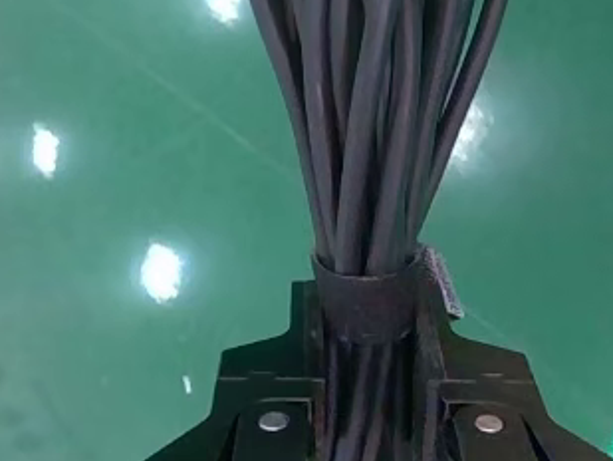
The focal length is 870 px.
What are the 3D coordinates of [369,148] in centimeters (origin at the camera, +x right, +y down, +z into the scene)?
(1.0, -1.3, 13.8)

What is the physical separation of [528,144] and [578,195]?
41 mm

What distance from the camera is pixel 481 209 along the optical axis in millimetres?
511

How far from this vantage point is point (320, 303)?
0.15m

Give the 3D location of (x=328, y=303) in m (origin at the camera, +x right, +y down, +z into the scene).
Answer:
(0.004, 0.013, 0.150)

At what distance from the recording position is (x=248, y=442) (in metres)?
0.12

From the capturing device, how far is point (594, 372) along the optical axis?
0.47 m

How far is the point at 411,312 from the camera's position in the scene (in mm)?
150

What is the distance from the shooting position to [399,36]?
0.13 m

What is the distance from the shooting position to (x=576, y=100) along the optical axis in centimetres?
45.9

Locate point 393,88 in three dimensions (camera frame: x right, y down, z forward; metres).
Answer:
(0.014, -0.022, 0.136)

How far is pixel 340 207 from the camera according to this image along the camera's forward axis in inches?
5.64

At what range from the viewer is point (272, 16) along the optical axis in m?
0.14
